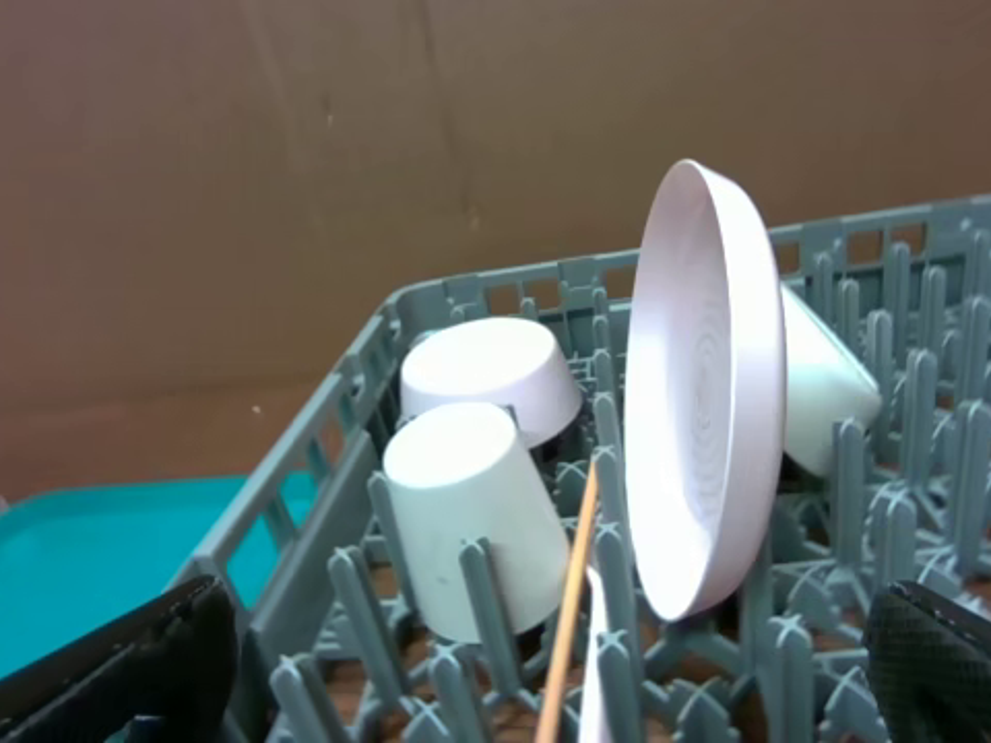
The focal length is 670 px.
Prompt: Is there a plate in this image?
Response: yes

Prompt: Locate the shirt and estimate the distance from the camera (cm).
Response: I can't tell, because I don't see any shirt.

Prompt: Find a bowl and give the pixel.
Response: <486, 376>

